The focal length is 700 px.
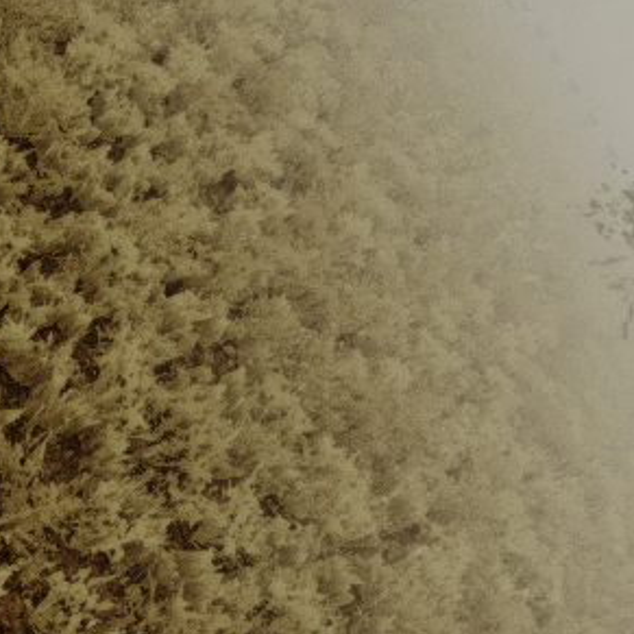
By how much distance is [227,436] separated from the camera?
5.01 metres

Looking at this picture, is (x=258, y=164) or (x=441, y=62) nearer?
(x=258, y=164)

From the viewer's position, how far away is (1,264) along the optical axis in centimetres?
386

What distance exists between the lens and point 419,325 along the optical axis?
859cm

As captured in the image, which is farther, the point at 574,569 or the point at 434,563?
the point at 574,569

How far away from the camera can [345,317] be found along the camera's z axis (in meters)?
6.69

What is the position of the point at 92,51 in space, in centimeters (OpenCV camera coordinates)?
(-185, -219, 537)

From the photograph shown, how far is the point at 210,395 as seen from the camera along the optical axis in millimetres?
5049

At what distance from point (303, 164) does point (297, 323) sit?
2.92 metres

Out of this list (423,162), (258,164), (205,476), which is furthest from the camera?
(423,162)

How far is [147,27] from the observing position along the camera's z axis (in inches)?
253

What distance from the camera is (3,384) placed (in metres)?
4.15

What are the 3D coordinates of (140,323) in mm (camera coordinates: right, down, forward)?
(-1254, 15, 4952)

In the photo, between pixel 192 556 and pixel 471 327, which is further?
pixel 471 327

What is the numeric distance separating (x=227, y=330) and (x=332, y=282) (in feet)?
5.28

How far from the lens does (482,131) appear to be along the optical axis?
14.5 meters

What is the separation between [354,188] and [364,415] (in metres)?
2.83

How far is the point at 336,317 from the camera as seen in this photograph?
670 centimetres

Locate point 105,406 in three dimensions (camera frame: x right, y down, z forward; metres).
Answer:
(-1.29, 0.51, 4.35)

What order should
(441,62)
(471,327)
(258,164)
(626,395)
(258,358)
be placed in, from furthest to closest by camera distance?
(441,62) → (626,395) → (471,327) → (258,164) → (258,358)

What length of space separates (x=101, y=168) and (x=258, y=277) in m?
1.70

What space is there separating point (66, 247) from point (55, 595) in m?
2.30

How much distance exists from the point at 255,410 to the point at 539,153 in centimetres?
1571
